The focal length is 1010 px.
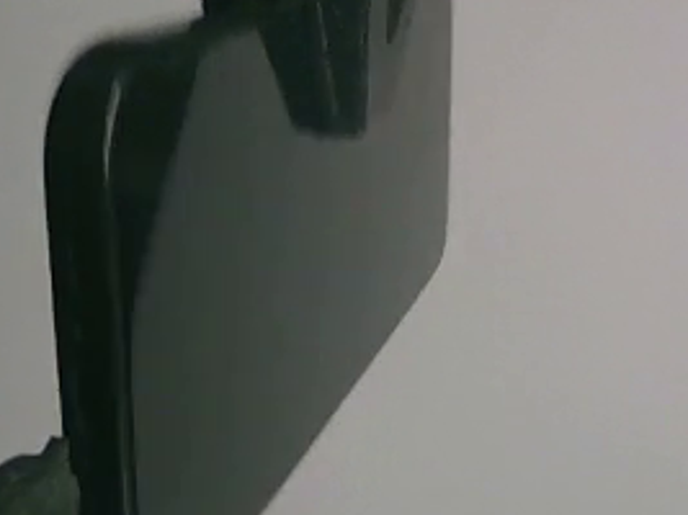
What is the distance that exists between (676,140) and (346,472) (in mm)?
300

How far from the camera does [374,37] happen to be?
139 millimetres

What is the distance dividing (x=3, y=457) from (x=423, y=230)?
0.47 metres

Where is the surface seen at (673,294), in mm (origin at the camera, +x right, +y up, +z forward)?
(214, -24, 646)

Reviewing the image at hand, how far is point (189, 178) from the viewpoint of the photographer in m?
0.11

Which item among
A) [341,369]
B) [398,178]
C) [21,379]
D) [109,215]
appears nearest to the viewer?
[109,215]

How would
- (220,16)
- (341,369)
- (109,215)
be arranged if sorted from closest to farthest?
(109,215) → (220,16) → (341,369)

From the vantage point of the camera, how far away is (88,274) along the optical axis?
9.9 cm

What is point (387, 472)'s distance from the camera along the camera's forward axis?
2.077 feet

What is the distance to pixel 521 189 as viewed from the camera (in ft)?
2.10

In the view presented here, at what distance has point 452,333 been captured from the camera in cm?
63.7

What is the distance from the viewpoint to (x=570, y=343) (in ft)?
2.10

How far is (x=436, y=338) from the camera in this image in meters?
0.64

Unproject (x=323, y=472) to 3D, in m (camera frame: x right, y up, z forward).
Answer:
(-0.011, -0.129, 0.631)

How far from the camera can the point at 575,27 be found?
64.8cm

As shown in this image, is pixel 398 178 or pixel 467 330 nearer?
pixel 398 178

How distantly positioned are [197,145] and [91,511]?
39mm

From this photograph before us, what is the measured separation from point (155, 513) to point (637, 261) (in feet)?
1.88

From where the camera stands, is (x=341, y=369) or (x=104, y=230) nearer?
(x=104, y=230)

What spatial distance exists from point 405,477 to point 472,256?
142mm

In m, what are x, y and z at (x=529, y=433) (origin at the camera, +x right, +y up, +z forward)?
(0.116, -0.109, 0.638)

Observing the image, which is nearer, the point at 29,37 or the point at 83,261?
the point at 83,261

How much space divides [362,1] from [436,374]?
518 mm
